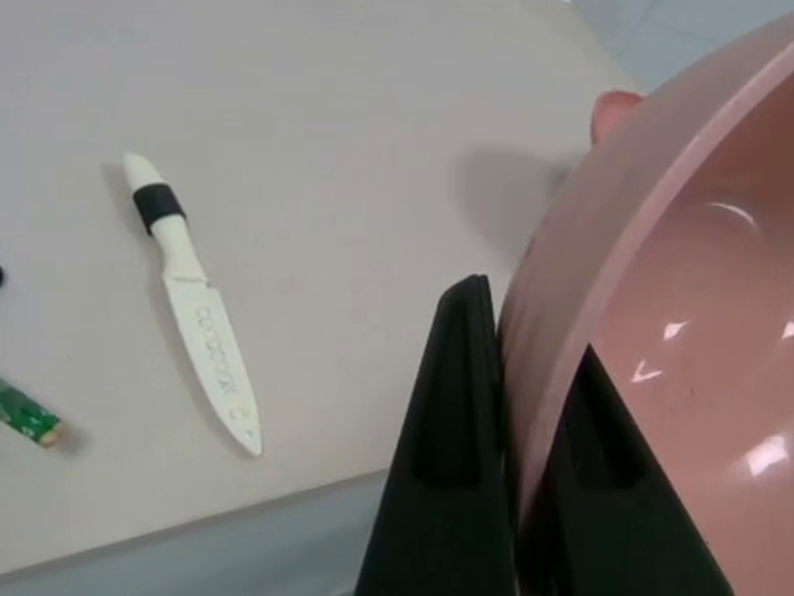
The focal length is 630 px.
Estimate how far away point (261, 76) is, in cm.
51.8
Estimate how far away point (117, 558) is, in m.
0.283
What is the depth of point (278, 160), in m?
0.463
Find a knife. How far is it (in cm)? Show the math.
Pixel: (198, 309)
Endpoints: (172, 311), (218, 295)
Apparent span = √((218 - 172)² + (311 - 295)²) = 49 px
Actual span ≈ 2.6 cm
Distance from the camera = focal length · actual span / apparent span = 630 · 2.6 / 49 = 33.4 cm
